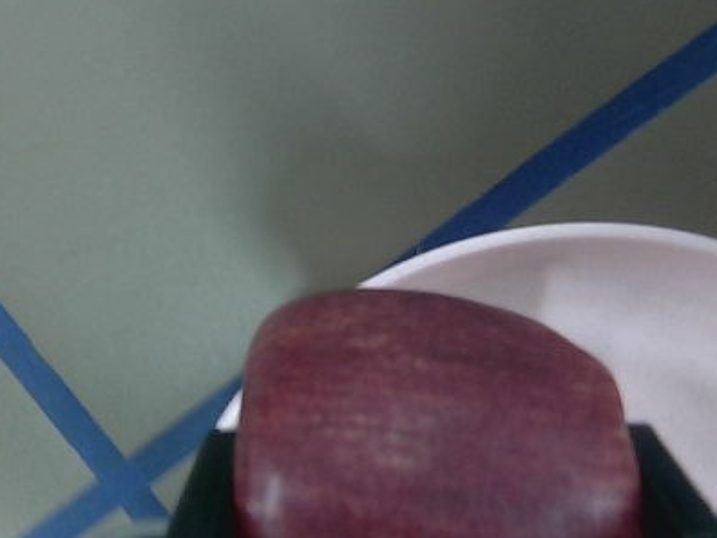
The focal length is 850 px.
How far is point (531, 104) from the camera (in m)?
0.204
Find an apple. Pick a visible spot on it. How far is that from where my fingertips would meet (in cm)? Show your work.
Where the fingertips would meet: pixel (428, 470), depth ≈ 15.9 cm
Apple: pixel (439, 529), depth ≈ 11.9 cm
Forward = object depth − fingertip depth = 11.9 − 15.9 = -4.0 cm
Right of the fingertips ≈ -0.2 cm
Down from the fingertips ≈ -0.2 cm
Total distance = √(forward² + right² + down²) = √((-4.0)² + (-0.2)² + (-0.2)²) = 4.0 cm
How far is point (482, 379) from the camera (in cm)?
12.9
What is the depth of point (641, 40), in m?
0.201
